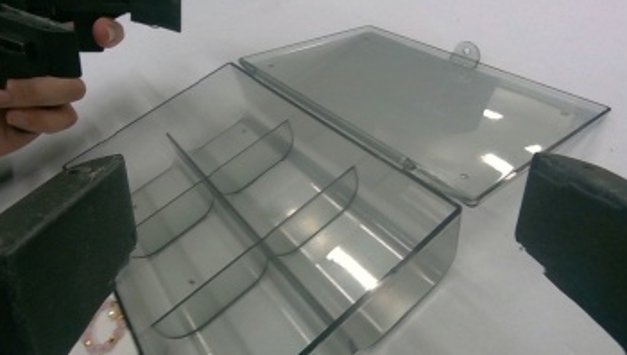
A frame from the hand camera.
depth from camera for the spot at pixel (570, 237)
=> 75 mm
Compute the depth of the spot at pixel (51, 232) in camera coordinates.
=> 60 mm
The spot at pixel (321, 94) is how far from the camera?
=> 284 mm
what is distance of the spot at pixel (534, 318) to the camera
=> 158 mm
